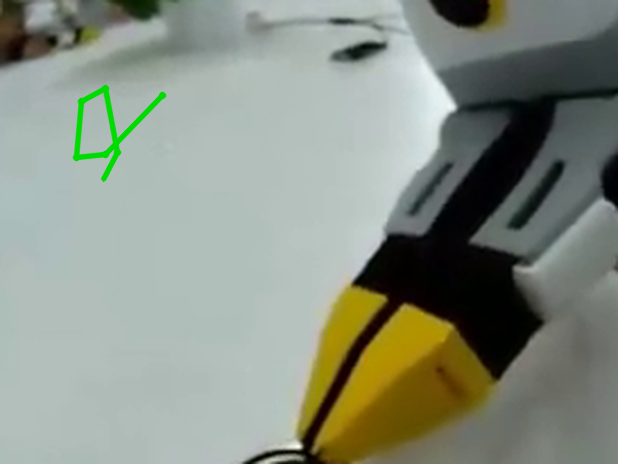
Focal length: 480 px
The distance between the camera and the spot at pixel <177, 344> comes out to nineteen centimetres.
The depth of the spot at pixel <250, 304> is twenty-one centimetres.
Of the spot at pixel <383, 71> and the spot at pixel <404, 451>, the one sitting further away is the spot at pixel <383, 71>.
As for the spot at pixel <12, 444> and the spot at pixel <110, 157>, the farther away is the spot at pixel <110, 157>.
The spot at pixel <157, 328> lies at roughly twenty centimetres from the camera.
